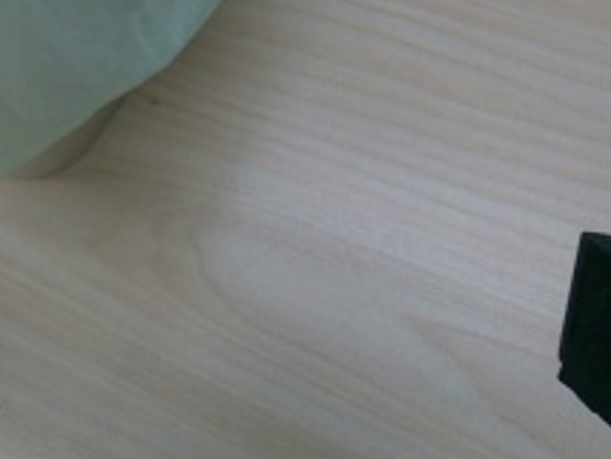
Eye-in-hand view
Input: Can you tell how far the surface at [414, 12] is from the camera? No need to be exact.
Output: 25 cm.
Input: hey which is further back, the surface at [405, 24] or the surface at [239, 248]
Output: The surface at [405, 24].
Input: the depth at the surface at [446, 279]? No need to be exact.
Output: 20 cm.
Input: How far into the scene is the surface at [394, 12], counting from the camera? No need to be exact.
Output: 24 cm.
